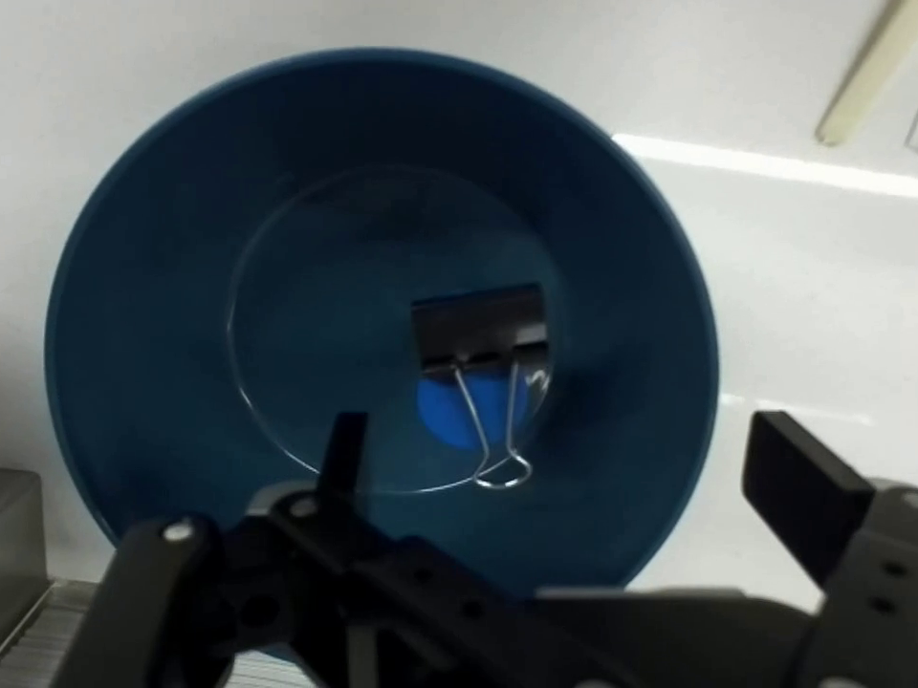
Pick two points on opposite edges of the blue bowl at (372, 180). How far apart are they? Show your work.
Actual span ≈ 16.5 cm
Opposite edges: (59, 267), (716, 358)
Span in pixels = √((716 − 59)² + (358 − 267)²) = 663 px
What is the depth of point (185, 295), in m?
0.220
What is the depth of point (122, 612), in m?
0.091
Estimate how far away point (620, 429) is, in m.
0.216
